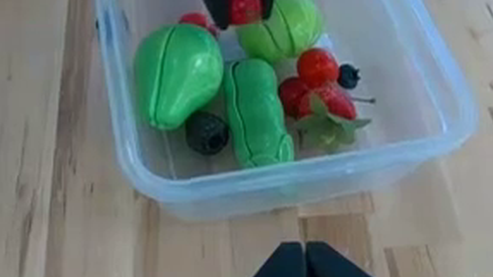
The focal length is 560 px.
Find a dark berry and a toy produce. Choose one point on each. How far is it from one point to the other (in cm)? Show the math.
Dark berry: pixel (205, 128), depth ≈ 31.4 cm
Toy produce: pixel (179, 57), depth ≈ 30.3 cm
Difference across the image ≈ 4.0 cm
Depth difference = 31.4 − 30.3 = 1.1 cm
Total distance = √(difference across the image² + depth difference²) = √(4.0² + 1.1²) = 4.1 cm
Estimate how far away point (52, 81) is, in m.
0.34
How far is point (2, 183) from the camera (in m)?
0.30
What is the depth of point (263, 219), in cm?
30.7
